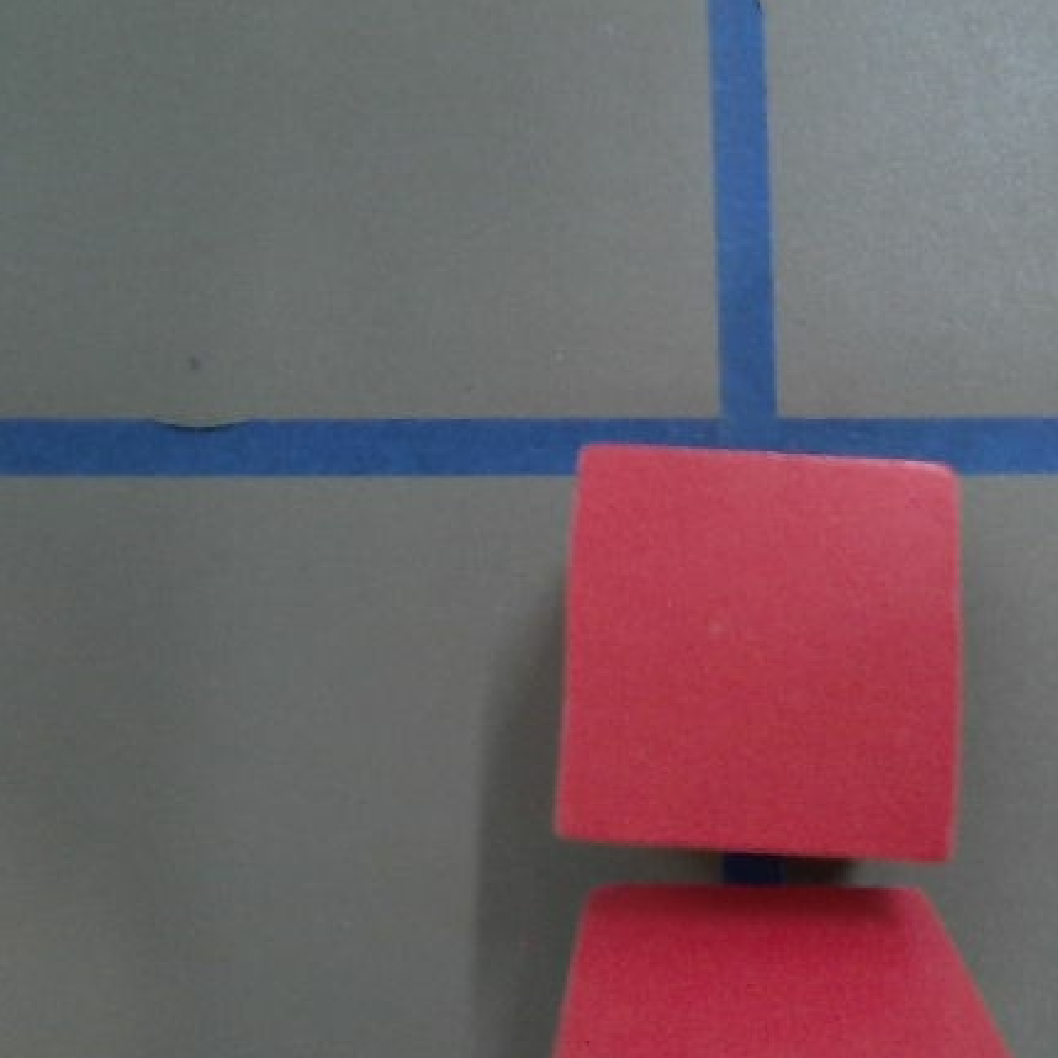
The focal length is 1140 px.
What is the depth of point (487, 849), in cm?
19.2
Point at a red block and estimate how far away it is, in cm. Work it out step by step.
Position in the image: (731, 1014)
Opposite edges: (563, 1012), (987, 1012)
Apparent span = 987 - 563 = 424 px
True span ≈ 5.0 cm
Depth = focal length · true span / apparent span = 1140 · 5.0 / 424 = 13.4 cm
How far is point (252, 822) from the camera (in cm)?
19.3
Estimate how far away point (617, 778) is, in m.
0.145
